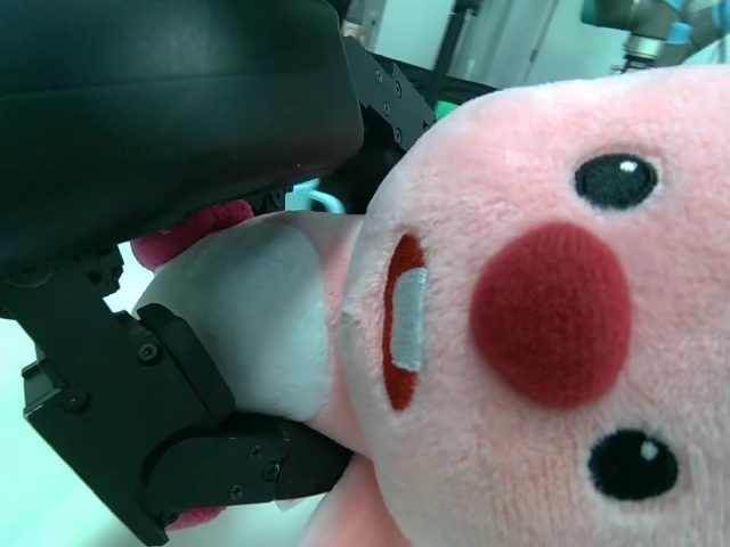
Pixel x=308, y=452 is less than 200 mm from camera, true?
Yep
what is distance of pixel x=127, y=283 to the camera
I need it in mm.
312
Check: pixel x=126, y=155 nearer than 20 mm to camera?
Nope
